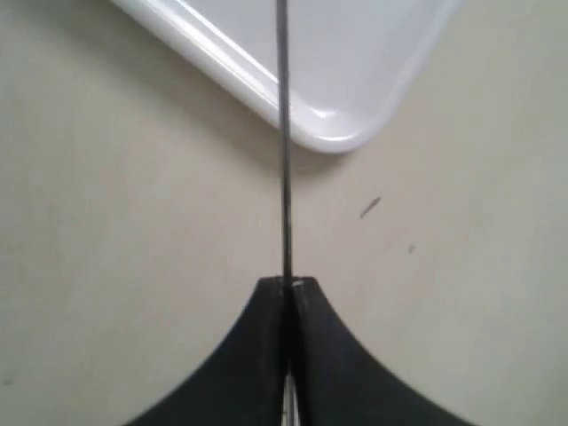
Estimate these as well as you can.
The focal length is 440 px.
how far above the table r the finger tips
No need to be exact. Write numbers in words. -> six centimetres
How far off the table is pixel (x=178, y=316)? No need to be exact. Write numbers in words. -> zero centimetres
